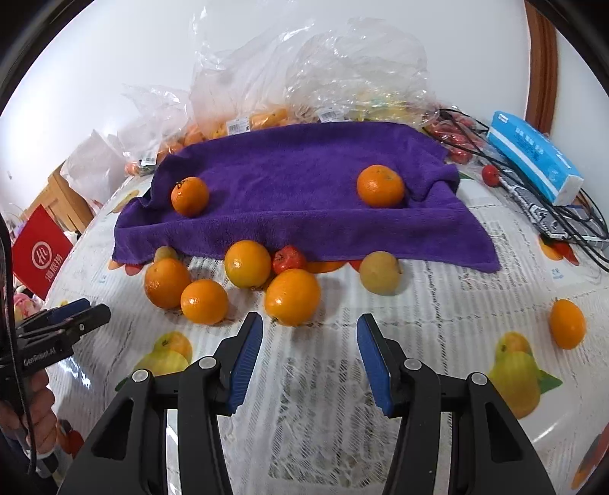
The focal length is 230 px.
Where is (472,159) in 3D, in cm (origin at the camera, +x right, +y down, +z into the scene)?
(22.4, -13.7, 24.3)

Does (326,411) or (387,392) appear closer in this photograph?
(387,392)

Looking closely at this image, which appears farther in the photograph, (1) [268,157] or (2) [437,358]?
(1) [268,157]

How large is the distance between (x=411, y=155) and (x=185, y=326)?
27.0cm

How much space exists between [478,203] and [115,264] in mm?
421

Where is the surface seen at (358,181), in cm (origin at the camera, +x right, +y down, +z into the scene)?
(4.4, -6.9, 19.6)

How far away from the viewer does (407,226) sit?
0.148 metres

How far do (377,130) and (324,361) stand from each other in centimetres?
28.8

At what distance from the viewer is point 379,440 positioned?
9.1 cm

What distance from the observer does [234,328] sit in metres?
0.149

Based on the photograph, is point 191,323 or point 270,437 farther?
point 191,323

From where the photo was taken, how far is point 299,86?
27.5 cm

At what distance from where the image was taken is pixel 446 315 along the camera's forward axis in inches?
5.29

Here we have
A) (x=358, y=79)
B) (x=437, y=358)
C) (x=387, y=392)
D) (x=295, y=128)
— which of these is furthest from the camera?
(x=295, y=128)

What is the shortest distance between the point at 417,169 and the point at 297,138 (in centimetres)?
17.8

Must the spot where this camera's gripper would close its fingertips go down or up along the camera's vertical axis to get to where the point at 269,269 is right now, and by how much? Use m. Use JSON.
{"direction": "up", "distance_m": 0.030}

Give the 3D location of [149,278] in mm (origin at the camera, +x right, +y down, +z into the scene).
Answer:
(-124, 15, 151)

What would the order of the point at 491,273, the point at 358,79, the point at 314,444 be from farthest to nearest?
the point at 358,79 → the point at 491,273 → the point at 314,444

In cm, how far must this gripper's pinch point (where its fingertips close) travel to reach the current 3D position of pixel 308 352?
2.0

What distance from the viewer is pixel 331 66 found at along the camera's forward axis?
228mm

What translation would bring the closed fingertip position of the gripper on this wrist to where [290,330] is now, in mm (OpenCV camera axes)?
(-13, 9, 16)

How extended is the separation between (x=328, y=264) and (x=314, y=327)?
51 mm

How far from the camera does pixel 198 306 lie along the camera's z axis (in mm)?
136

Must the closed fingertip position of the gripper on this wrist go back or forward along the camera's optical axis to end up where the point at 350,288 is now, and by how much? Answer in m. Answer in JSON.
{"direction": "forward", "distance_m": 0.031}

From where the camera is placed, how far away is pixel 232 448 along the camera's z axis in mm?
95

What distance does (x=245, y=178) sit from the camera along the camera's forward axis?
0.269 metres

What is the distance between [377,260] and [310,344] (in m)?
0.067
